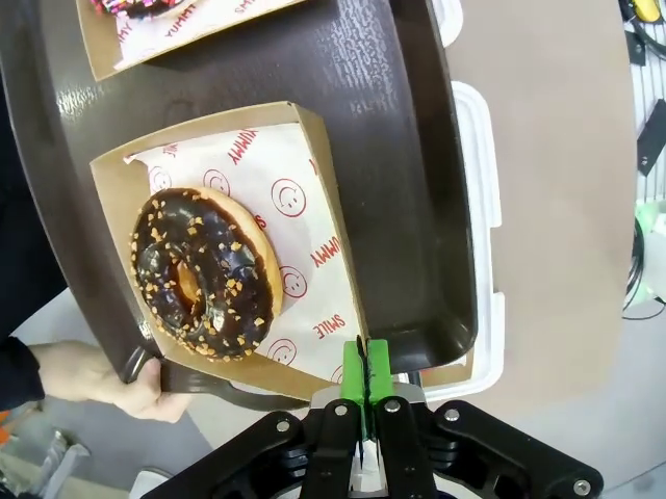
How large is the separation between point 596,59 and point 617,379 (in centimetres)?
194.6

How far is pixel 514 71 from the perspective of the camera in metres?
0.374

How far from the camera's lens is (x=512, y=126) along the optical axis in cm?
40.3

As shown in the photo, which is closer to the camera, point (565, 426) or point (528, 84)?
point (528, 84)

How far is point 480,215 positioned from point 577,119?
188 millimetres

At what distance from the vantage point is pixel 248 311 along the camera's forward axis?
16.9cm

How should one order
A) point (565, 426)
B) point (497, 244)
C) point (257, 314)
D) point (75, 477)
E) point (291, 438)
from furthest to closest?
point (75, 477) → point (565, 426) → point (497, 244) → point (257, 314) → point (291, 438)

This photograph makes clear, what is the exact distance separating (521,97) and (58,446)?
147.96 inches

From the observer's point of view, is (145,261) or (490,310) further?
(490,310)

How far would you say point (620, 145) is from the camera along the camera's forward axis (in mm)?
393

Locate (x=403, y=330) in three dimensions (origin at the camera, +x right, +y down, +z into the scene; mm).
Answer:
(57, 60, 294)

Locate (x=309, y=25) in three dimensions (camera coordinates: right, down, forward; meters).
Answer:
(-0.014, -0.148, 0.212)

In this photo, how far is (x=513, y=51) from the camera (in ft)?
1.194

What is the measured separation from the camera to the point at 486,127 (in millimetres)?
382

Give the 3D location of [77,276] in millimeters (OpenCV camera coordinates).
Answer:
(-216, 18, 270)

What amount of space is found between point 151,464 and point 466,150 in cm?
294.1

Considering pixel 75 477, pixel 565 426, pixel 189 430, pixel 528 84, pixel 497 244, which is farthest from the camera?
pixel 75 477

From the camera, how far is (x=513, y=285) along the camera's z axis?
49.2 cm

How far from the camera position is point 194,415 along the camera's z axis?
1.947m

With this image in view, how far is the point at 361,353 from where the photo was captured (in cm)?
13.8

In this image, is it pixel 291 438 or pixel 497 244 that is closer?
pixel 291 438

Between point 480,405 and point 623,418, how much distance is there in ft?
6.867

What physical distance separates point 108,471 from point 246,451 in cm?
359.4
